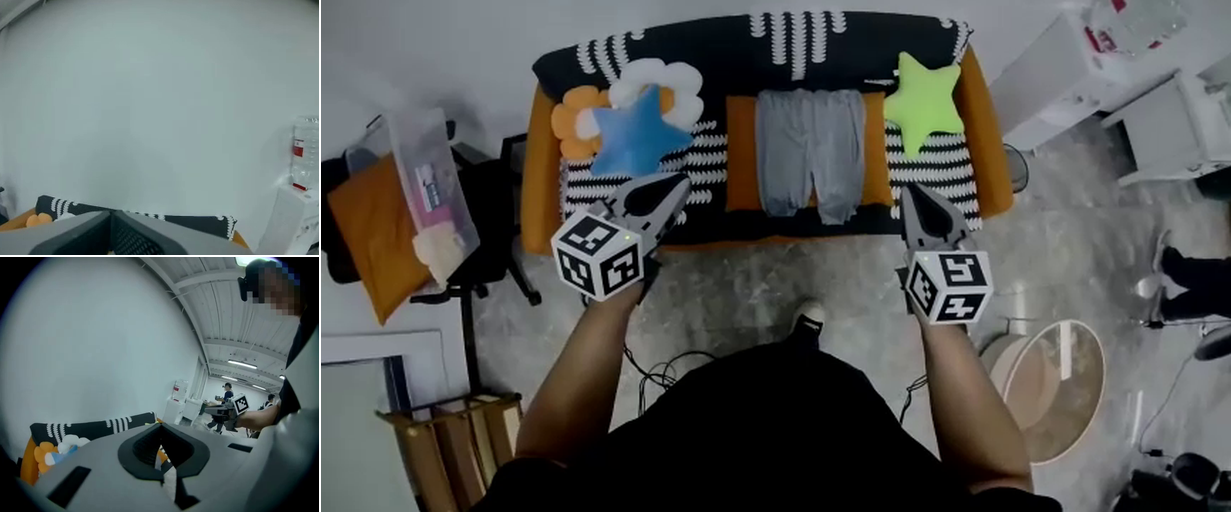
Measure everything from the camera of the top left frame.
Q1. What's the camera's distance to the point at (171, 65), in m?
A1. 0.924 m

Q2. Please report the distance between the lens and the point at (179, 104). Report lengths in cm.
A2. 90.5 cm

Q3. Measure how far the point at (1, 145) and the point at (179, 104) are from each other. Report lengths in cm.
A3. 194.1 cm

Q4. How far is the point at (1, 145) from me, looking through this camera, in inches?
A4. 33.5 in

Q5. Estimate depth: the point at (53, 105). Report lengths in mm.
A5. 895 mm

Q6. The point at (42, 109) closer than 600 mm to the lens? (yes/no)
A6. no

